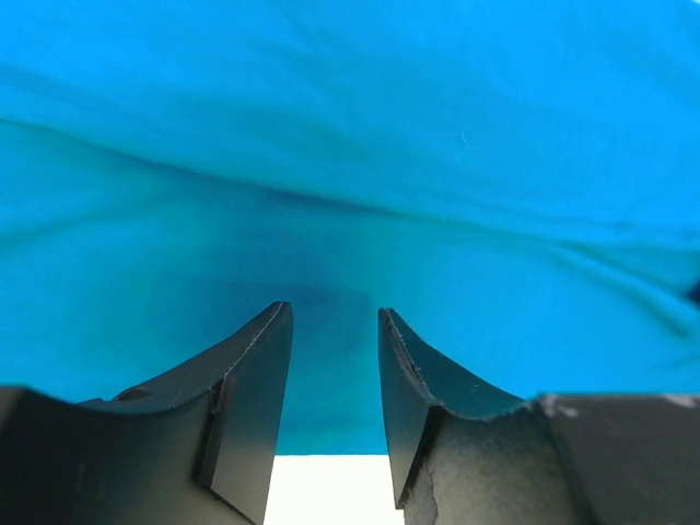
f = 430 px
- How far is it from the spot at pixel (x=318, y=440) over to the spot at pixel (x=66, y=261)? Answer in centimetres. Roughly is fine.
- ~12 centimetres
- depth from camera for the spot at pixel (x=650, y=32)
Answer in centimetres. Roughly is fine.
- ~17 centimetres
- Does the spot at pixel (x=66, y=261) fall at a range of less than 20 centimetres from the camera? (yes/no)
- Yes
